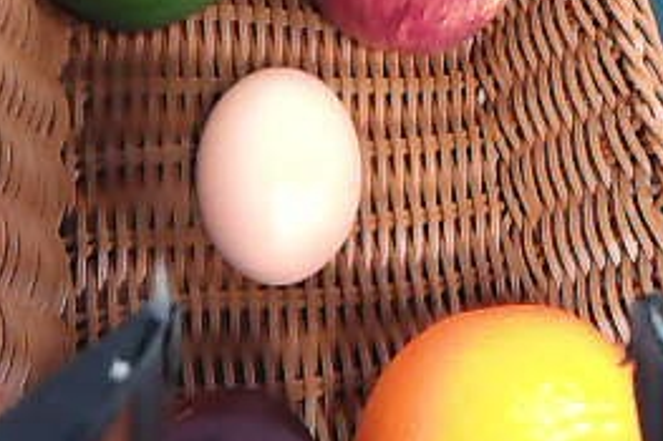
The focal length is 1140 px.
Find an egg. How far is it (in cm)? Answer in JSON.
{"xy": [278, 149], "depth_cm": 29.5}
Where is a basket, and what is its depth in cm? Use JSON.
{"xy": [530, 162], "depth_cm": 35.0}
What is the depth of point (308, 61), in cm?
35.5
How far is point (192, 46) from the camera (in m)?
0.344
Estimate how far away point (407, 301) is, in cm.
33.0
